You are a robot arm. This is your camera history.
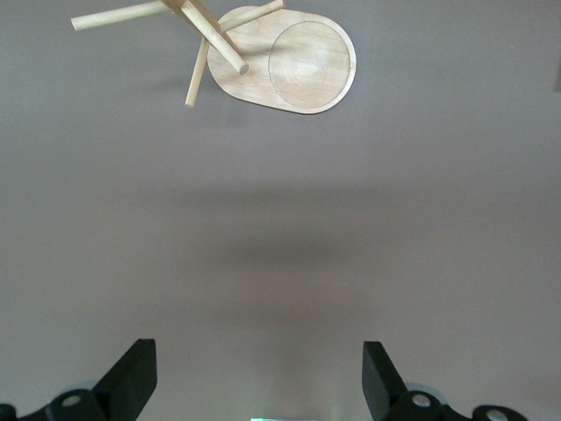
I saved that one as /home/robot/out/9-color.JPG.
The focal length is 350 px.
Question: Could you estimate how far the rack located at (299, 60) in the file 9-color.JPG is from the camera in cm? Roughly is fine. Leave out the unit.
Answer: 51

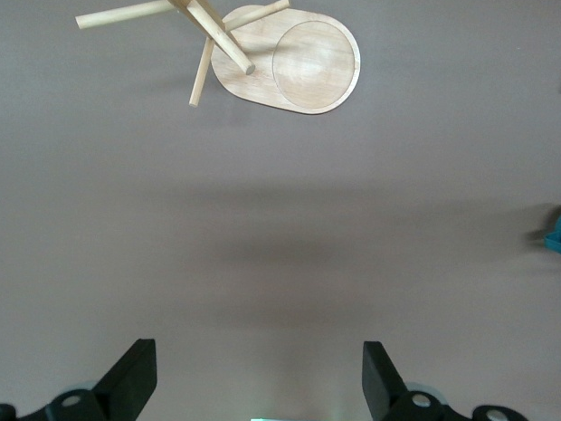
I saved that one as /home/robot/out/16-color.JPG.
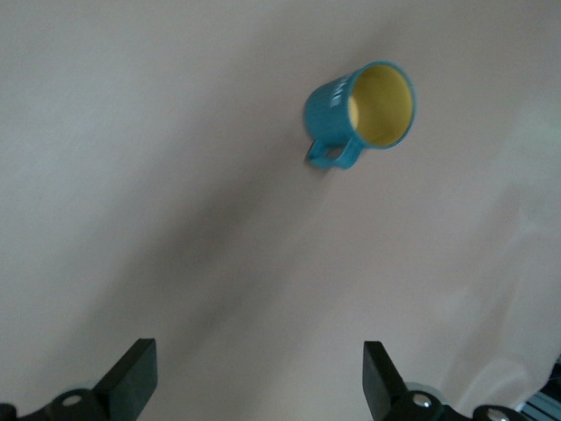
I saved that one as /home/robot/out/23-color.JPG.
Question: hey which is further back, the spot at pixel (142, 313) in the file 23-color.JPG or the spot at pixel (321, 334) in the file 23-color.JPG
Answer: spot at pixel (321, 334) in the file 23-color.JPG

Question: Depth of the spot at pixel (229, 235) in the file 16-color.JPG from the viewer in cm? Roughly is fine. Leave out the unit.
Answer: 58

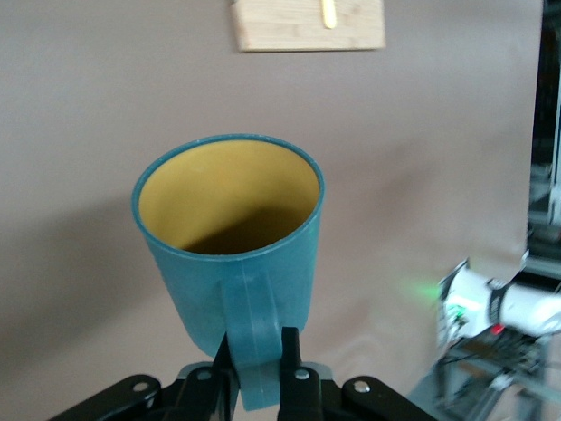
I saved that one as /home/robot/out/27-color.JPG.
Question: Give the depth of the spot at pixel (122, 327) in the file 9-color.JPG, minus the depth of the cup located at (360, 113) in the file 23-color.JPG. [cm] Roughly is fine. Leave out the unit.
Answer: 25

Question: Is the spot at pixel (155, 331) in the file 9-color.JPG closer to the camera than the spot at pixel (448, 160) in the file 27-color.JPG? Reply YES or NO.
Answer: YES

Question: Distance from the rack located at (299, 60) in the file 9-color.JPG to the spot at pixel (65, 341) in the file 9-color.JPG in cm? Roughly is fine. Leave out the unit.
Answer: 65

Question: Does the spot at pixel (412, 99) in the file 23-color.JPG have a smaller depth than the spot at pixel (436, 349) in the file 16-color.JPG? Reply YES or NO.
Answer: YES

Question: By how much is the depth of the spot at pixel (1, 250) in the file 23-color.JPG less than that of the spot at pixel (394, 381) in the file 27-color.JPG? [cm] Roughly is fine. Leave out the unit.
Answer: 61

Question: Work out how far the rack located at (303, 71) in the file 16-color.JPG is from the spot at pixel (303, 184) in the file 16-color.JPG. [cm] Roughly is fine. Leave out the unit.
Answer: 17

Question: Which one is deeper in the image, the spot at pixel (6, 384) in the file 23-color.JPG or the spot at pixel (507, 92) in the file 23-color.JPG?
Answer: spot at pixel (507, 92) in the file 23-color.JPG

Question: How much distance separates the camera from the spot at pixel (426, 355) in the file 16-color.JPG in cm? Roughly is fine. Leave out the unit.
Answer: 63

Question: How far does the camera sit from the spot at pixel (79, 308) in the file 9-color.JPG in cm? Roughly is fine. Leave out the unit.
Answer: 63

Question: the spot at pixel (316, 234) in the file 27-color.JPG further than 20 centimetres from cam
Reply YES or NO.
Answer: NO

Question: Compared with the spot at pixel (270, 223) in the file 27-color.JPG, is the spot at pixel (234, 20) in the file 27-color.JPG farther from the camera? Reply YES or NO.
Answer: YES

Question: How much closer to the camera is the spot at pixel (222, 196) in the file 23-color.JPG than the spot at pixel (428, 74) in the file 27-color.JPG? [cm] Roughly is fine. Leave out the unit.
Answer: 45

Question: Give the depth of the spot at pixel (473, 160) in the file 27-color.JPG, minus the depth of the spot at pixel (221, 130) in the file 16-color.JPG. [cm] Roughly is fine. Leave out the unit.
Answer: 51

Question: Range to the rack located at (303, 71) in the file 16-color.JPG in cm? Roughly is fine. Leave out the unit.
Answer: 51

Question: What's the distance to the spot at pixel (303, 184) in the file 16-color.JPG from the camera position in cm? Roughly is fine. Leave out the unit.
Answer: 56

